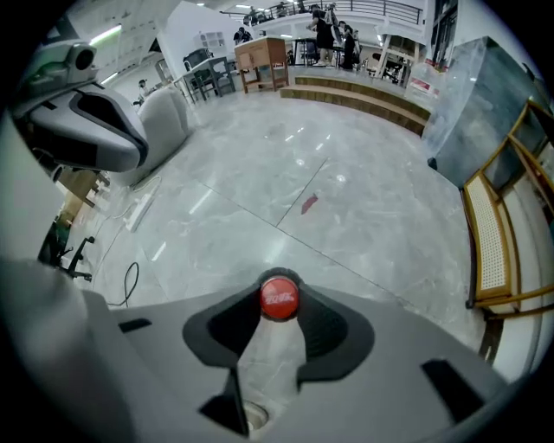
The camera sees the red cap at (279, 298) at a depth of 9.6cm.
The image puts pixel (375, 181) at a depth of 45.1cm.
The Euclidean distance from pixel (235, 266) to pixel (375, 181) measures 60.3cm.
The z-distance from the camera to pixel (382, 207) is 39.4cm.
